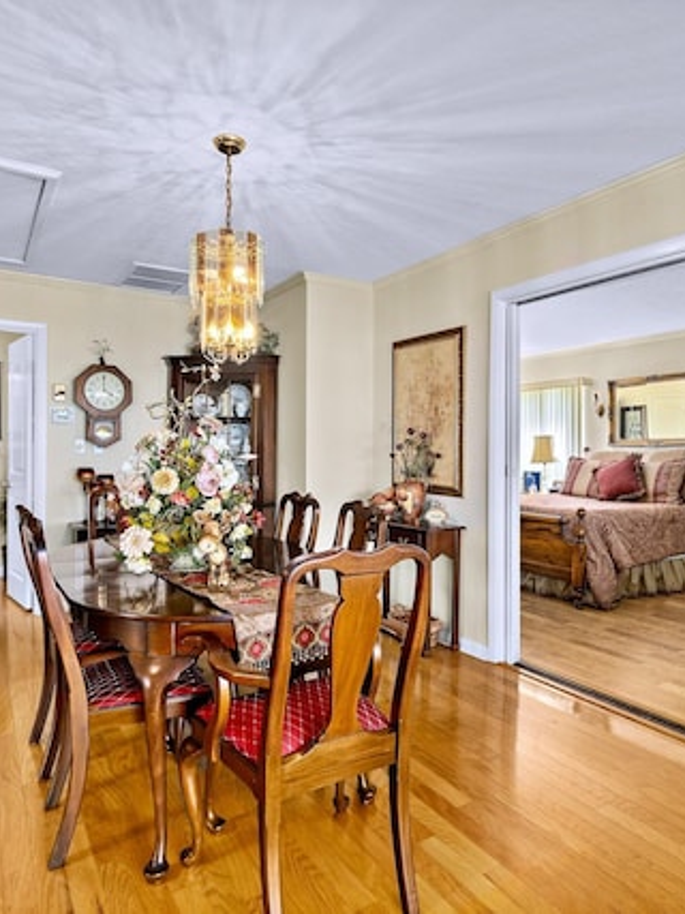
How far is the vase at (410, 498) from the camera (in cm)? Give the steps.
Edges: (410, 479), (410, 523)
Actual size ≈ 29.1 cm
Size in the image = 523 - 479 = 44 px
Focal length ≈ 630 px
Distance = focal length × actual size / size in the image = 630 × 29.1 / 44 = 416.7 cm
